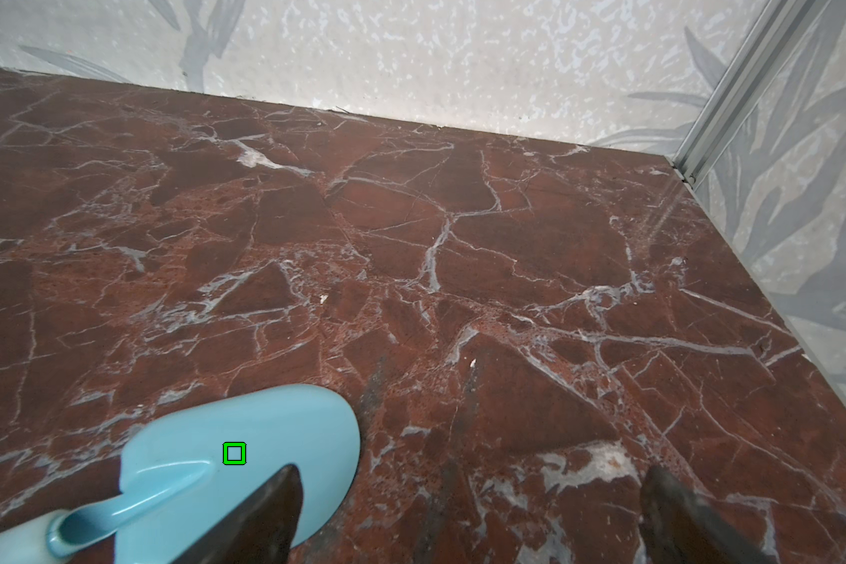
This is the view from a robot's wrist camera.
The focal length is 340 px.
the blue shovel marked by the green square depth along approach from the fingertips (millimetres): 35
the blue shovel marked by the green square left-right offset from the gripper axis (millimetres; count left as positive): 95
